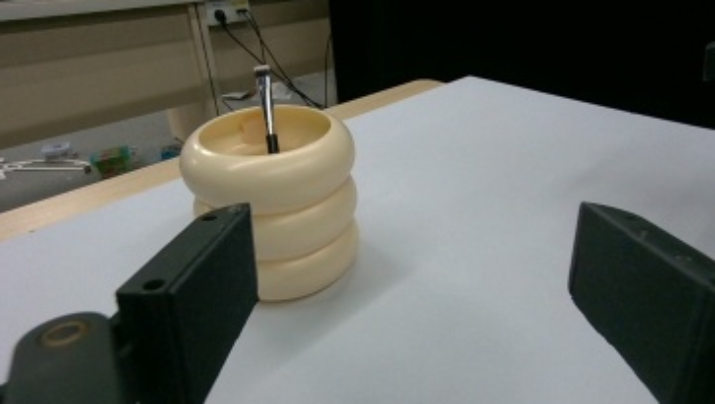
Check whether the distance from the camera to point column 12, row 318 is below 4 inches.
nope
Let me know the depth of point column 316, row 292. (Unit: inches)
10.9 inches
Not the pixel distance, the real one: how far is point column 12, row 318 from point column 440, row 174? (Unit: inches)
13.2 inches
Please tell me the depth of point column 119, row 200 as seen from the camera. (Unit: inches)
17.1 inches
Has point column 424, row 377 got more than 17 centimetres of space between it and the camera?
yep
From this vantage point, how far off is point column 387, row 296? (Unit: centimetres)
27.3 centimetres
